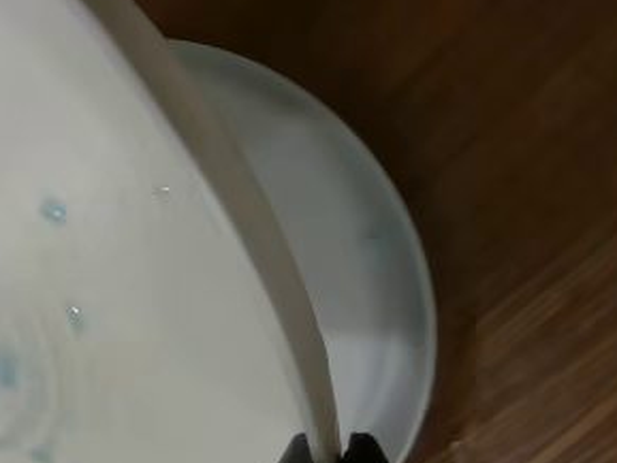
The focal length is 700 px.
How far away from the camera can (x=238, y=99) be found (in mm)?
223

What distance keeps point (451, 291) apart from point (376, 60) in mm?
78

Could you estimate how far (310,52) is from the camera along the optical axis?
0.223 m

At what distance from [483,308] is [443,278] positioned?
0.64 inches

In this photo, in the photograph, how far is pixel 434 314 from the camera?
0.220m

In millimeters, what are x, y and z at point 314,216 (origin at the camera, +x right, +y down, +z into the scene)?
(2, -5, 226)

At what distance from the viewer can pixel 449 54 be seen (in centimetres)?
21.3

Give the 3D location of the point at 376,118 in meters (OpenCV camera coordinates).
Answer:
(0.022, -0.037, 0.222)

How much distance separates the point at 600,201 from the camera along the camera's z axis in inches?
8.24

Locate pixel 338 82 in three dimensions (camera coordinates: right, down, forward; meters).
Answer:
(0.010, -0.048, 0.223)

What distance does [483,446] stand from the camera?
23.3 cm

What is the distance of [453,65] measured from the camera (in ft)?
0.699

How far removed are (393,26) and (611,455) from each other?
15.5cm

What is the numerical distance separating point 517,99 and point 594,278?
0.061m

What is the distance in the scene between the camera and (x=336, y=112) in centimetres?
22.5

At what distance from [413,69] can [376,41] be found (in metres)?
0.015

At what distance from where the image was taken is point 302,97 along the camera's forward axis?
217mm

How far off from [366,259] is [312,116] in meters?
0.049
